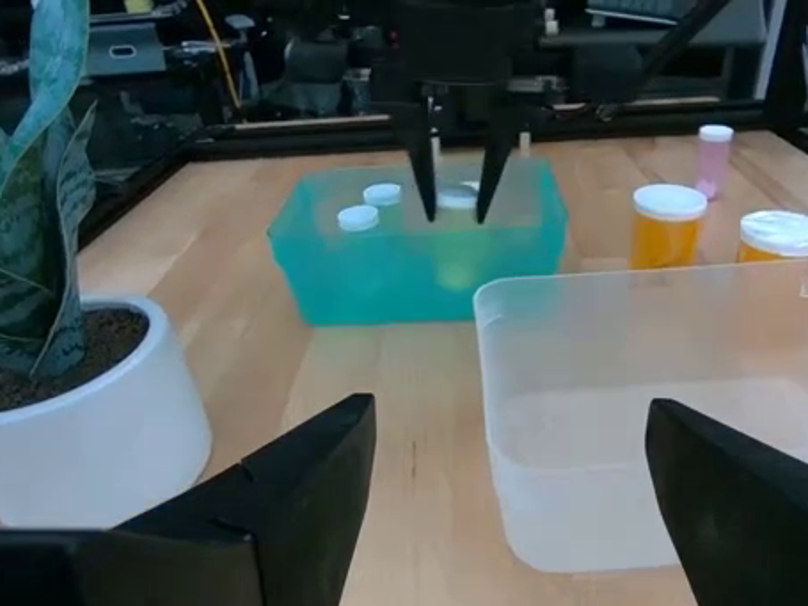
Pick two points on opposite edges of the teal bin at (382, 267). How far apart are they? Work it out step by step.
True span ≈ 18.0 cm
Opposite edges: (275, 251), (564, 235)
Span in the image = √((564 - 275)² + (251 - 235)²) = 289 px
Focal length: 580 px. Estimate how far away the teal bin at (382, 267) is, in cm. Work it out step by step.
Distance = focal length × true span / span in the image = 580 × 18.0 / 289 = 36.1 cm
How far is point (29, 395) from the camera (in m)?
0.234
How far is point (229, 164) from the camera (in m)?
0.723
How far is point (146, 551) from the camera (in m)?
0.045
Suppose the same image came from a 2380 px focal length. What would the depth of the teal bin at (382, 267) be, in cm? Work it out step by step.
Distance = focal length × true span / span in the image = 2380 × 18.0 / 289 = 148.2 cm
